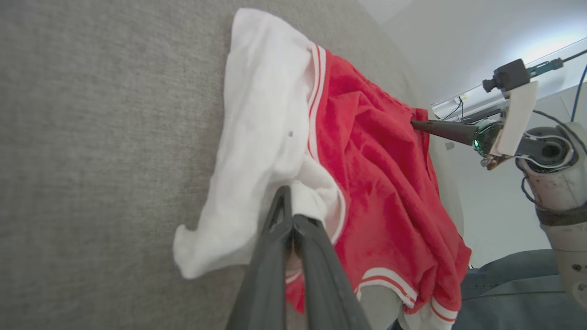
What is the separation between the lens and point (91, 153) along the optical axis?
8.2 cm

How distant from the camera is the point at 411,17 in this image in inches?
26.07

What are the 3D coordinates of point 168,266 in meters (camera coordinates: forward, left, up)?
(0.090, 0.050, -0.044)

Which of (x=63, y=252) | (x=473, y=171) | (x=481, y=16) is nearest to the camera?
(x=63, y=252)

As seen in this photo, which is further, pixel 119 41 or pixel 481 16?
pixel 481 16

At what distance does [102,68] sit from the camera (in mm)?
91

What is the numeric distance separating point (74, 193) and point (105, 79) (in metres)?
0.047

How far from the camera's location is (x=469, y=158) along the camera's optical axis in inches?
50.28

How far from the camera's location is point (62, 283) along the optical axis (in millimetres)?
69

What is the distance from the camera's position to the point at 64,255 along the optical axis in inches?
2.79

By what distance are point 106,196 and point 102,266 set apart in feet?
0.080

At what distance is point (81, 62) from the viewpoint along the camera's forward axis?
87 mm

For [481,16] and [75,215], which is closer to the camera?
[75,215]

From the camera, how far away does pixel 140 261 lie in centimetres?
8.4

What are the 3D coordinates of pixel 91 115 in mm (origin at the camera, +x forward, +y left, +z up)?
(84, 78, 16)

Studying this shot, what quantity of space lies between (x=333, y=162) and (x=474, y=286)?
3.099ft

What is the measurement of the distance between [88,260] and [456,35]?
40.67 inches
